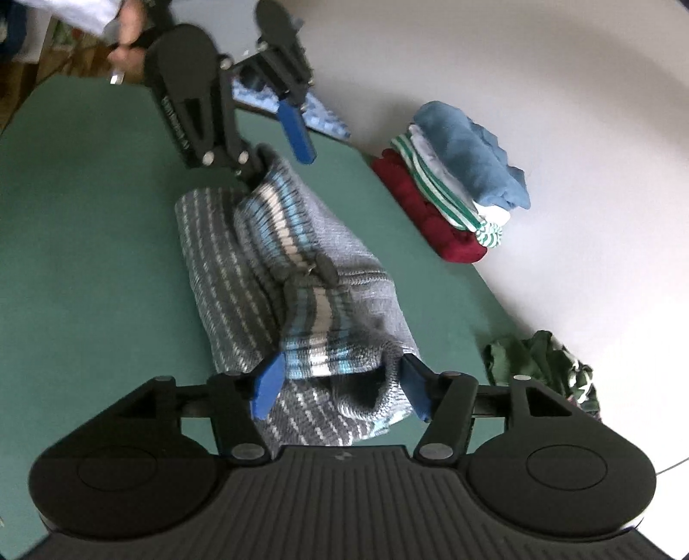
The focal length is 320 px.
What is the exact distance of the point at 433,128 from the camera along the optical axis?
19.93 inches

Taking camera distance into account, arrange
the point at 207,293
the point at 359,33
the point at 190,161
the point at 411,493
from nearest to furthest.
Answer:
1. the point at 411,493
2. the point at 190,161
3. the point at 207,293
4. the point at 359,33

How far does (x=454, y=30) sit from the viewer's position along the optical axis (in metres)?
0.616

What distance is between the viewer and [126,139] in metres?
0.271

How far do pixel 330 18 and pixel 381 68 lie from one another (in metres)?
0.468

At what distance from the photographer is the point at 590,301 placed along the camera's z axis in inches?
18.34

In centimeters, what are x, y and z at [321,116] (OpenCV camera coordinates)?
(-6.1, -41.7, 74.5)

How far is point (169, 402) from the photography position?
0.070 metres

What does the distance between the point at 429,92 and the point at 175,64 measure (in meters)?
0.743

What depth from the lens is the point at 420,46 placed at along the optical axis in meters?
0.697

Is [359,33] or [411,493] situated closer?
[411,493]

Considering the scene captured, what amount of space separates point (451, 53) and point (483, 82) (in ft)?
0.458

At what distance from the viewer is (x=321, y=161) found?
0.519m

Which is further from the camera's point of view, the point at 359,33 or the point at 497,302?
the point at 359,33

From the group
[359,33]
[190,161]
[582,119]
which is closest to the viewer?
[190,161]

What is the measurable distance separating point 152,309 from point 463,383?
19.7 cm

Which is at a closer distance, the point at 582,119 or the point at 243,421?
the point at 243,421

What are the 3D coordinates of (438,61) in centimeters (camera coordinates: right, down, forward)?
(24.4, -56.6, 66.4)

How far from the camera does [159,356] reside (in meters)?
0.174

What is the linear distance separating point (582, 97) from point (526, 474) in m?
0.717

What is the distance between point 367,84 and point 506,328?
0.782 meters

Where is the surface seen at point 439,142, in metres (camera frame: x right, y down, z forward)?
(0.166, -0.238, 0.507)

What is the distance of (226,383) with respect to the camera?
0.087 meters
